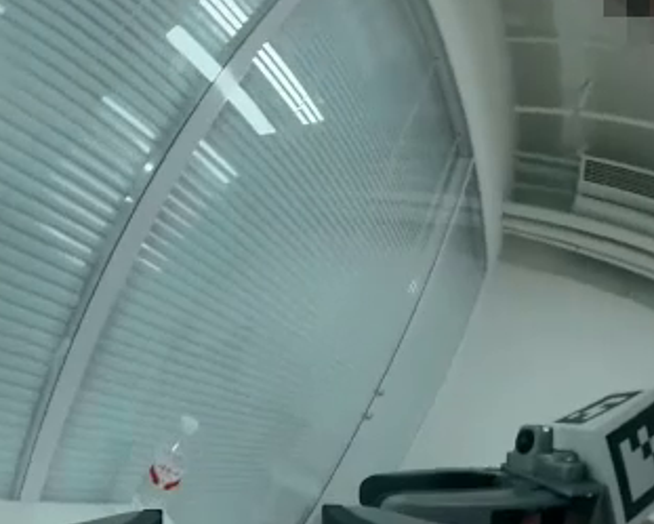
- Depth of the spot at (41, 331) from the viewer? Roughly is fine.
- 31 centimeters
- How far is the spot at (266, 516) to the spot at (335, 89)? Roughly is fine.
- 123 centimeters
- how far past the spot at (112, 234) is the spot at (266, 516), depth-wise
Roughly is fine.
- 42 centimeters
- Which is farther out, the spot at (335, 89) or the spot at (194, 320)?
- the spot at (335, 89)
